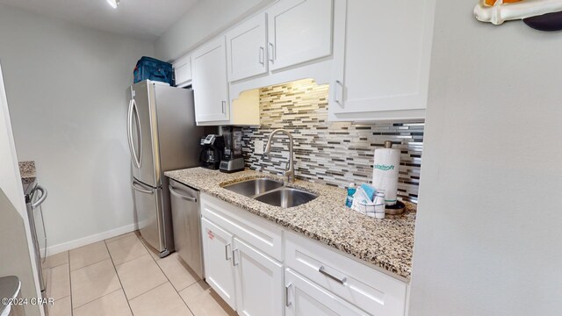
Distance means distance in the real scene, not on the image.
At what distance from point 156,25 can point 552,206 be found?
2.94 meters

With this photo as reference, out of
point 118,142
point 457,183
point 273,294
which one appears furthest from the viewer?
point 118,142

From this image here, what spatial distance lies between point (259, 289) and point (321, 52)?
1.28 meters

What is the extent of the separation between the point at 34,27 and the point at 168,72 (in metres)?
1.12

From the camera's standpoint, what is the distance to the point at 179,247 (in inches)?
78.4

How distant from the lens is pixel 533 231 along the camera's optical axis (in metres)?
0.40

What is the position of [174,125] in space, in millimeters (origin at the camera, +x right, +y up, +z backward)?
(-1029, 318, -2055)

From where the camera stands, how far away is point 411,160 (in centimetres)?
110

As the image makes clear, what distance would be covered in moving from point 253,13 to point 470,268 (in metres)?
1.62

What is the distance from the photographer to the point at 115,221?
2.57 m

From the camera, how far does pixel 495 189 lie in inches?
16.8

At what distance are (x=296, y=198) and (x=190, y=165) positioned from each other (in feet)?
4.20

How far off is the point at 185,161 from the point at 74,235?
1514mm

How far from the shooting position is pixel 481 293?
0.45 meters

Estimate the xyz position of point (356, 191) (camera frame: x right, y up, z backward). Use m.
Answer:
(0.37, -0.17, -1.05)

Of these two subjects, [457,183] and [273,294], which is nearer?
[457,183]

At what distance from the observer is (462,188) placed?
46 cm

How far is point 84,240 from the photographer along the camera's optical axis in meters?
2.37

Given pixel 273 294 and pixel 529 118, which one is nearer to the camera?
pixel 529 118

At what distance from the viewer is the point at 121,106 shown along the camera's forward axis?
8.21 feet

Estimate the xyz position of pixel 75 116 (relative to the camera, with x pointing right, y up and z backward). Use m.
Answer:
(-2.15, 0.44, -2.23)

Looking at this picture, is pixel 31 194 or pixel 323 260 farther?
pixel 31 194

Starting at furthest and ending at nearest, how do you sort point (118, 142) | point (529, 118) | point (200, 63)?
point (118, 142) > point (200, 63) > point (529, 118)
